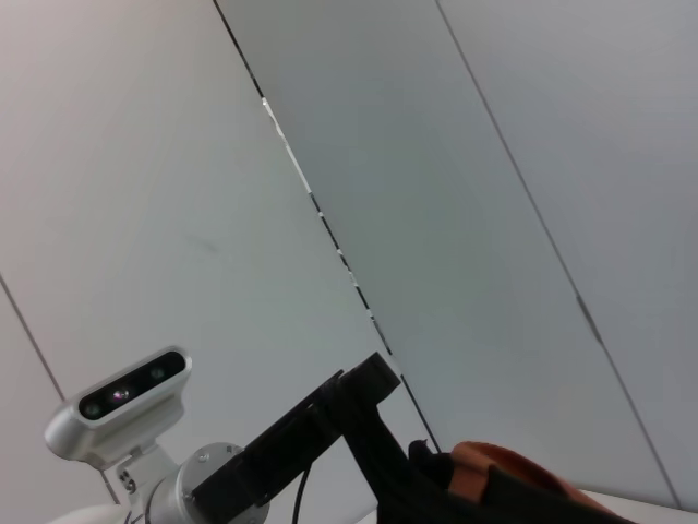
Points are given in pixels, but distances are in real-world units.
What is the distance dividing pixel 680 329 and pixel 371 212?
1.429ft

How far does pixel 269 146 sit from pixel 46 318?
38.2 cm

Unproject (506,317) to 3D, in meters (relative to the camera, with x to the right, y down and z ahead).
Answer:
(0.176, 0.063, 0.774)

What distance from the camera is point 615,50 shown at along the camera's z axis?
533mm

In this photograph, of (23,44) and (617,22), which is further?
(23,44)

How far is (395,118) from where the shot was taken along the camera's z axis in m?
0.789

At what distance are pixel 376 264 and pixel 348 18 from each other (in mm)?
337

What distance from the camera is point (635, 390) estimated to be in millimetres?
663

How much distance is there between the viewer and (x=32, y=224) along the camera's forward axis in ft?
2.709

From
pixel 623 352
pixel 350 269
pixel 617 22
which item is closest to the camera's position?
pixel 617 22

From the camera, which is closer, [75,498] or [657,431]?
[657,431]

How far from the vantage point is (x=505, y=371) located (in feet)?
2.684

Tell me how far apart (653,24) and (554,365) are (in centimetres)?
38.2

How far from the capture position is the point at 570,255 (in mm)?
657

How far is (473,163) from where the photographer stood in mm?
714

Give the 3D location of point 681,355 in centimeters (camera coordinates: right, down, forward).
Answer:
(29.1, 8.2, 59.8)

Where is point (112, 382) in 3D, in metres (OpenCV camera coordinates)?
(-0.133, 0.065, 0.363)

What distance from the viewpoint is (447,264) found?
82.1cm

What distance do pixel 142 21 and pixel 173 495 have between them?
2.499 ft

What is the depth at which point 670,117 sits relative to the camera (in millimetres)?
516

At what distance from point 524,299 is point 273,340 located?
37.5 cm

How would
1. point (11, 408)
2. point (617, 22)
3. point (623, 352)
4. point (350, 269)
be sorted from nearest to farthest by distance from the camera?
point (617, 22) < point (623, 352) < point (11, 408) < point (350, 269)
